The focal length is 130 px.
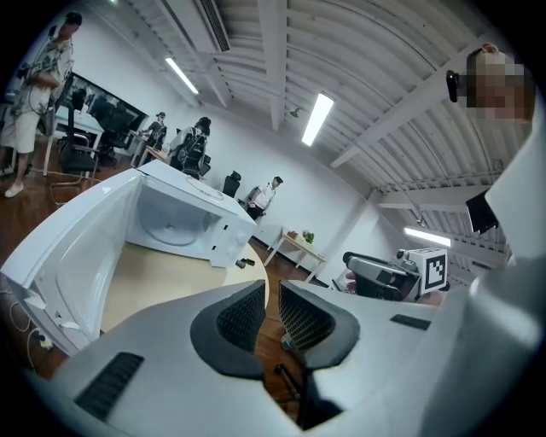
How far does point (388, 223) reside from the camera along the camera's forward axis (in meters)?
3.025

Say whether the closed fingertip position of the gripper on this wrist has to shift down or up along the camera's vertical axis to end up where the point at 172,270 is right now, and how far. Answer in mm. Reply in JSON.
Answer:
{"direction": "down", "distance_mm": 143}

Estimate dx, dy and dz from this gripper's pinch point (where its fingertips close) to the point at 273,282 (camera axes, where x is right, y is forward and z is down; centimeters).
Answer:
(3.9, 195.3, 102.2)

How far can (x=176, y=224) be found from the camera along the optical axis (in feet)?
1.682

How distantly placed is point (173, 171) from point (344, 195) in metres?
3.581

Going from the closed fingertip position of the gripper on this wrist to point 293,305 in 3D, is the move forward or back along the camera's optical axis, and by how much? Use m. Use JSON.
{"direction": "back", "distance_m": 0.024}

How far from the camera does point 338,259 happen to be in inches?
121.53

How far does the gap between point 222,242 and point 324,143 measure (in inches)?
136.00

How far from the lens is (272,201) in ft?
10.558

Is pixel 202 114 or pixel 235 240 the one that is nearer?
pixel 235 240

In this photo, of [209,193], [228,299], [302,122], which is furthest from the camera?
[302,122]

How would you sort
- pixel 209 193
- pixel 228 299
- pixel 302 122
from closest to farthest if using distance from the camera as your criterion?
1. pixel 228 299
2. pixel 209 193
3. pixel 302 122

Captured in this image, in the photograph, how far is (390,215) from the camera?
2.984 metres

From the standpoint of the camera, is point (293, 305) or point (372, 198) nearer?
point (293, 305)

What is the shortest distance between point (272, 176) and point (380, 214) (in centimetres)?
322.0

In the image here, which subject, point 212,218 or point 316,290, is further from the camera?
point 212,218

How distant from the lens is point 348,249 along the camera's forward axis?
3053 millimetres

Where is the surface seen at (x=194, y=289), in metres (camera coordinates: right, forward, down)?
(-0.292, 0.414, 0.271)

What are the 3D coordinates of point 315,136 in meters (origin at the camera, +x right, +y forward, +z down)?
(0.746, 1.880, -1.389)

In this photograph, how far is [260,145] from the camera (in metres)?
3.100

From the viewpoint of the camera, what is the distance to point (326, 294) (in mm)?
77

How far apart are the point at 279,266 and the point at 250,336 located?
9.134 feet

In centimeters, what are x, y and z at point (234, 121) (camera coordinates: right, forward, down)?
(-102.1, 304.1, -273.3)

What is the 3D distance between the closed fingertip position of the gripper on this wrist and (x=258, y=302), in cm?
2.8

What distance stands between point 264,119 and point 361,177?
308.1 cm

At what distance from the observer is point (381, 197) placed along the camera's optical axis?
289.7 cm

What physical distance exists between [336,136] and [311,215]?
195.3 centimetres
